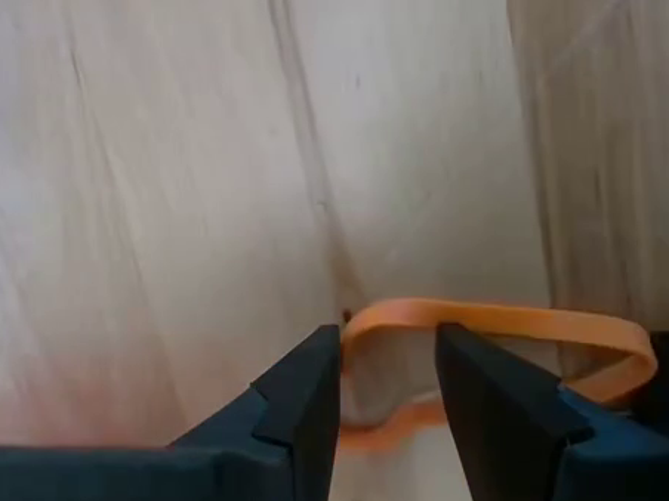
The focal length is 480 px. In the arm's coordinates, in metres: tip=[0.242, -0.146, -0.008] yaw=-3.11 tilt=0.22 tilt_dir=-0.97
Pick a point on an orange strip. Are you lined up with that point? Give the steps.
Orange strip: pixel (539, 324)
Where the gripper would land: (388, 352)
Offset right in the picture ≈ 0.031 m
Offset up in the picture ≈ 0.009 m
Picture right, in the arm's axes = (cos(yaw), sin(yaw)) = (cos(-3.11), sin(-3.11)) = (-1.000, -0.032)
Picture up, in the arm's axes = (-sin(yaw), cos(yaw)) = (0.032, -1.000)
Move = offset right * picture right + offset up * picture up = 0.031 * (-1.000, -0.032) + 0.009 * (0.032, -1.000) = (-0.031, -0.010) m
New position = tip + move = (0.242, -0.146) + (-0.031, -0.010) = (0.211, -0.156) m
Length of the move = sqrt((-0.031)^2 + (-0.010)^2) = 0.033 m
Lined up (within 0.02 m)? 0.033 >= 0.02, so no
